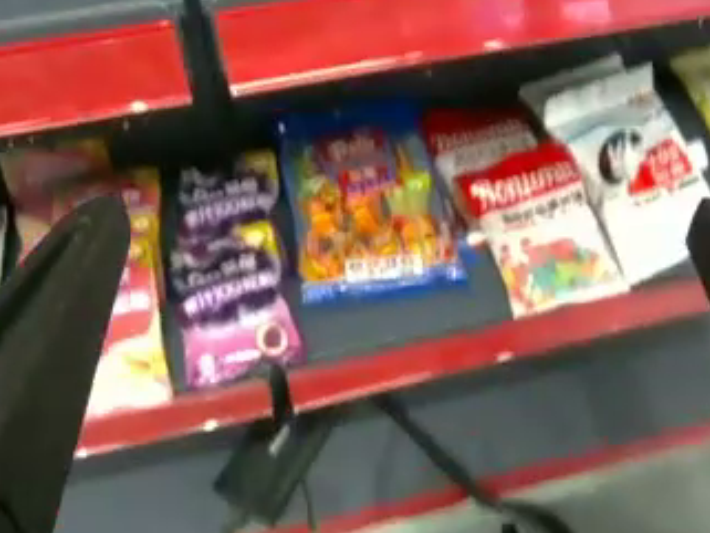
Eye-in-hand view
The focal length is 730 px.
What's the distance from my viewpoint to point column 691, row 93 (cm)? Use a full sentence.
Relative to the camera, point column 691, row 93 sits at a depth of 84.0 cm.
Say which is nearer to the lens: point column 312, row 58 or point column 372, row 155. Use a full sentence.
Between point column 312, row 58 and point column 372, row 155, the one closer to the camera is point column 312, row 58.
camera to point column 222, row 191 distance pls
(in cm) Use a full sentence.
Looking through the camera, point column 222, row 191 is about 76.0 cm away.
